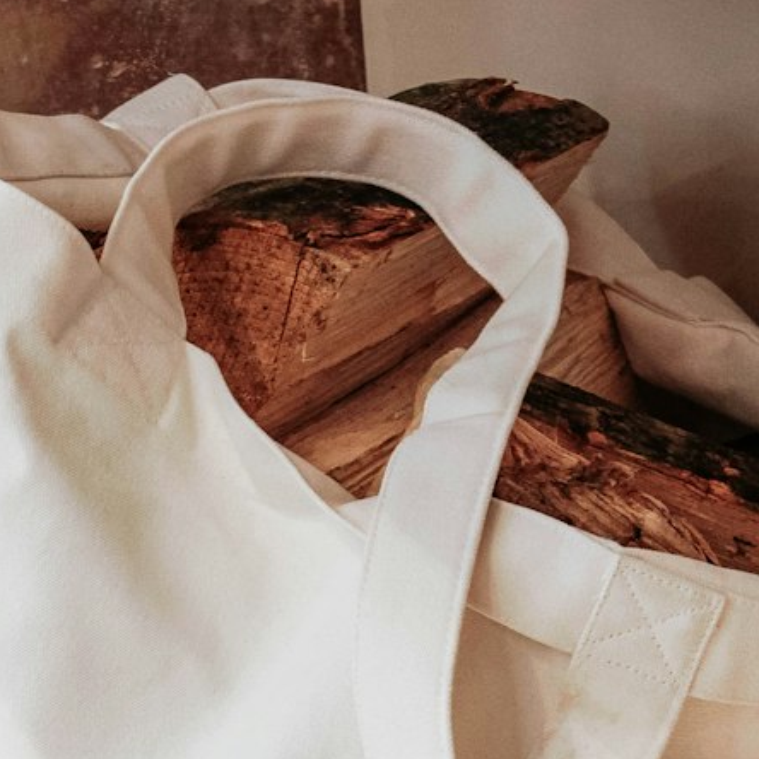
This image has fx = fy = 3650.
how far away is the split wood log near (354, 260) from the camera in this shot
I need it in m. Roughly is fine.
The split wood log near (354, 260) is at a depth of 1.18 meters.

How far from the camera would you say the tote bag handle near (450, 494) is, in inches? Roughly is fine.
Measured from the camera, the tote bag handle near (450, 494) is 40 inches away.

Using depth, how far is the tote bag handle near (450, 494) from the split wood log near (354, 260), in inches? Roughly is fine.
A straight line from the tote bag handle near (450, 494) to the split wood log near (354, 260) would be 7 inches long.

